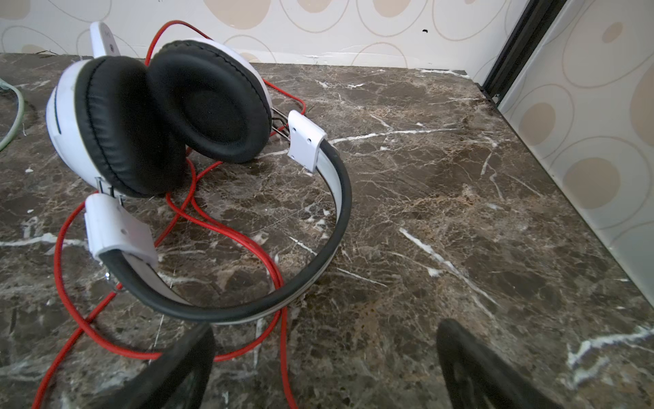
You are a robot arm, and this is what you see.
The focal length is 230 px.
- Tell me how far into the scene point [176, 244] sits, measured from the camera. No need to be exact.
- 186 mm.
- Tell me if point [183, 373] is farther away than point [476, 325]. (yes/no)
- No.
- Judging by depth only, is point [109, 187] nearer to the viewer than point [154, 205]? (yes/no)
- Yes.
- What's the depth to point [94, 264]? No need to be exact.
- 175 mm.
